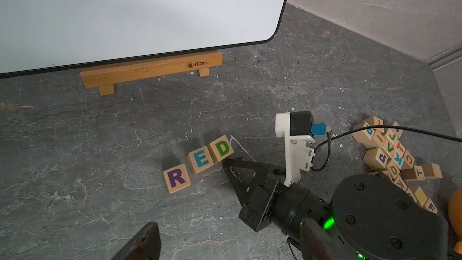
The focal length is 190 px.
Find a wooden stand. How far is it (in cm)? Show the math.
Pixel: (101, 77)
Edges: (84, 83), (221, 64)
Apparent size = √((221 - 84)² + (83 - 64)²) = 138 px
Real size ≈ 18.7 cm
Depth = focal length × real size / apparent size = 190 × 18.7 / 138 = 25.7 cm
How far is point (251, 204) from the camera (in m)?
0.23
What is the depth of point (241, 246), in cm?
28.4
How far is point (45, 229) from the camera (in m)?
0.22
